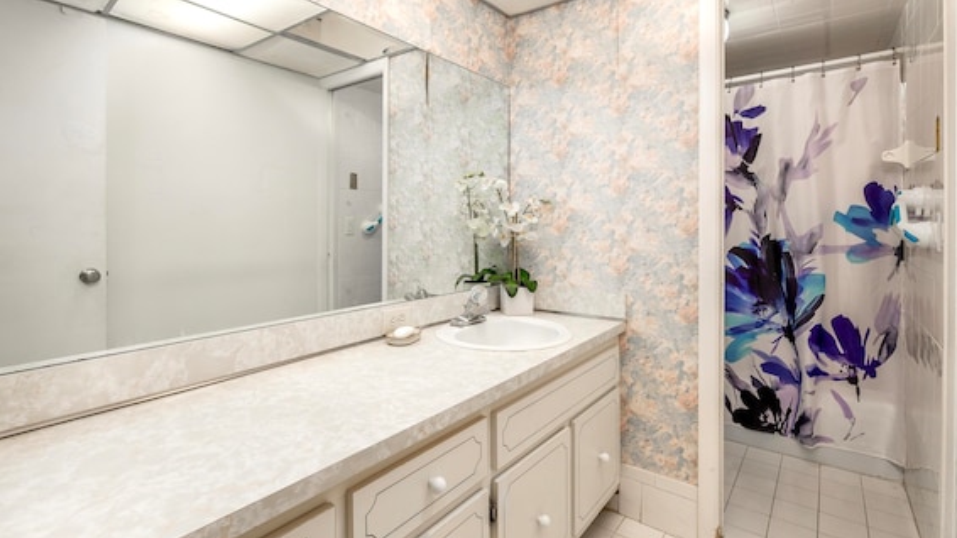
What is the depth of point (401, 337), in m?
1.499
